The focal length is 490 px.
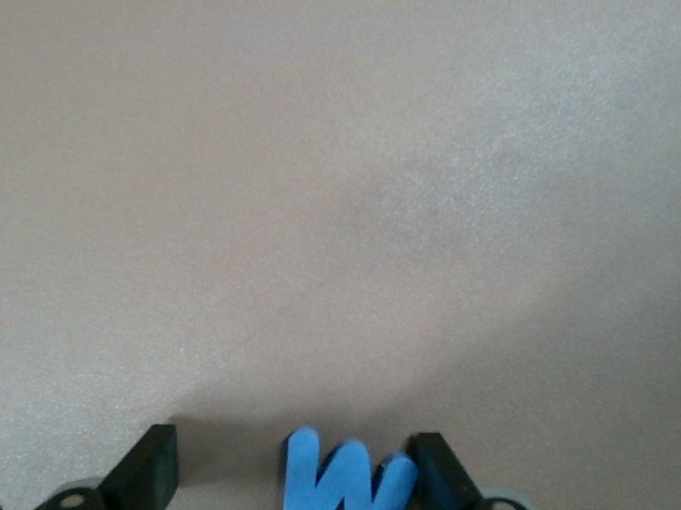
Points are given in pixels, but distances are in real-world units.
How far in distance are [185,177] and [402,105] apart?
7.3 centimetres

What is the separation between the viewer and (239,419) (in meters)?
0.147

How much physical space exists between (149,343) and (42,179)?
64mm

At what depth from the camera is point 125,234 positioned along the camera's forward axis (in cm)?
15.4

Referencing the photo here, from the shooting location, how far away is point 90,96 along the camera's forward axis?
160mm

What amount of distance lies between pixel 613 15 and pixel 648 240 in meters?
0.074

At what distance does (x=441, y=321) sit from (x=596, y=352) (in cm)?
4.8

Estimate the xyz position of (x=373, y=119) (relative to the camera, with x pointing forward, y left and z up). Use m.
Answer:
(0.158, -0.010, 0.043)

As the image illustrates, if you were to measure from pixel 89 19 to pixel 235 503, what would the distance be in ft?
0.536

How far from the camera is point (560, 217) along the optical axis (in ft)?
0.506

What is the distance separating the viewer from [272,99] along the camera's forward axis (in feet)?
0.522

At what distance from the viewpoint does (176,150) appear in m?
0.157

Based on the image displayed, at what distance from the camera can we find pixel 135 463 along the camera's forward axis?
0.124 meters

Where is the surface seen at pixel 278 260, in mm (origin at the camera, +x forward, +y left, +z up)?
(153, 19, -2)

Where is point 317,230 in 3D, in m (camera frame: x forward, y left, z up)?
(0.154, 0.007, 0.008)

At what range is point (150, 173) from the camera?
15.6 cm

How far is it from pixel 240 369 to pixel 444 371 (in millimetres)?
62

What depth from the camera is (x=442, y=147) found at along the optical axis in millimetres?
157
